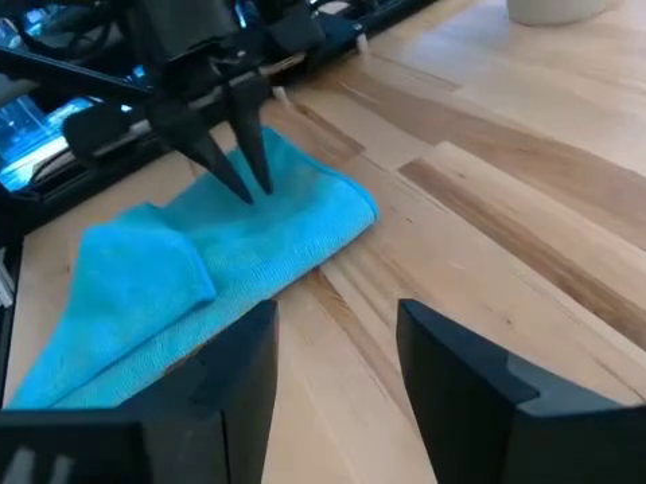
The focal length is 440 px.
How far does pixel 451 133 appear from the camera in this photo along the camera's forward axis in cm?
32.0

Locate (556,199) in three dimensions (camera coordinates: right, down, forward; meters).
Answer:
(0.130, -0.024, 0.250)

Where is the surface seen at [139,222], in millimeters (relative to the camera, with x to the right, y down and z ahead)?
(-140, -15, 324)

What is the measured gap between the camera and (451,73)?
0.377 m

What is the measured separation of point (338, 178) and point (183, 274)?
11.9 cm

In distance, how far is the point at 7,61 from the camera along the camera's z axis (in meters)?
0.365

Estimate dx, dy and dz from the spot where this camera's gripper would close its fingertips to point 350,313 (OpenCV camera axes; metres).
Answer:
(0.010, 0.020, 0.127)

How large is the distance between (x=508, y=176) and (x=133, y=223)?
0.851 ft

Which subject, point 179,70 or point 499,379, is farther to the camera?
point 179,70

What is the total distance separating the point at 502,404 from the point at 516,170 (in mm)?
242

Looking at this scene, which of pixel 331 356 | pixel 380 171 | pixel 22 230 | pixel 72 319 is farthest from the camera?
pixel 22 230

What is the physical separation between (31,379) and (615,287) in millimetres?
306

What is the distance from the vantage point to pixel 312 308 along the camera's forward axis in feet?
0.810

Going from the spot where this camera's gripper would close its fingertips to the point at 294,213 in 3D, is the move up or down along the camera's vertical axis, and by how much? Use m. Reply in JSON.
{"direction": "up", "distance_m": 0.038}

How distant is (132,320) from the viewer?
0.248 meters

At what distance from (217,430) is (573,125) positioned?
0.307m

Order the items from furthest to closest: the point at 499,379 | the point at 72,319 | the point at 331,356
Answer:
the point at 72,319 → the point at 331,356 → the point at 499,379

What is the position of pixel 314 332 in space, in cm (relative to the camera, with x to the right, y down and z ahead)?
(-0.5, 4.9, 23.5)

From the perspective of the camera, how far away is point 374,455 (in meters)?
0.184

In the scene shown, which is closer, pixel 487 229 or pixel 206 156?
pixel 487 229

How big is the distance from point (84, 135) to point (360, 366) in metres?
0.223

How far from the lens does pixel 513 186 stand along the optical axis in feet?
0.876

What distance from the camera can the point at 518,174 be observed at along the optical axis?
0.895 feet

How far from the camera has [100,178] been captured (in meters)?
0.423

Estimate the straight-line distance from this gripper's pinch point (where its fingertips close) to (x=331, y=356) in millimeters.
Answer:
119

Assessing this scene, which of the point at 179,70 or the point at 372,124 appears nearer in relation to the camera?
the point at 179,70

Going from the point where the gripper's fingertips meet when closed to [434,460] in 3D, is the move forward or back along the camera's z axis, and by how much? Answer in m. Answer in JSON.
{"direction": "back", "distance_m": 0.023}
